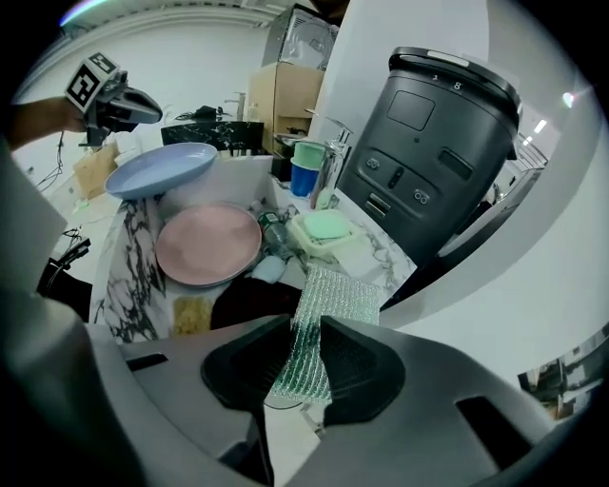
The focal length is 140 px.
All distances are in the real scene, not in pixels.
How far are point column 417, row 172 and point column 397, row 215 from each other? 173 mm
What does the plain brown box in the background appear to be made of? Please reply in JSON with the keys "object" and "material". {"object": "brown box", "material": "cardboard"}
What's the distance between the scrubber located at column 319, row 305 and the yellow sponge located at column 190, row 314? 239 mm
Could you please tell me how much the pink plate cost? I'm sorry, but the plate's price can't be told from the photo.
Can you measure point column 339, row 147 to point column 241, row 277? 310 mm
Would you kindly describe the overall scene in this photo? A wide, fisheye view shows a sink-like area with white and grey marbled surfaces, holding dishes and assorted cleaning items beside a tap. A gripper in the foreground holds a shiny greenish piece of material, while on the left a hand appears to be holding another device with black-and-white square markers over a plate. A large dark grey appliance or bin stands on the right, and the room has white walls.
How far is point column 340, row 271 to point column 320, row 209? 140 mm
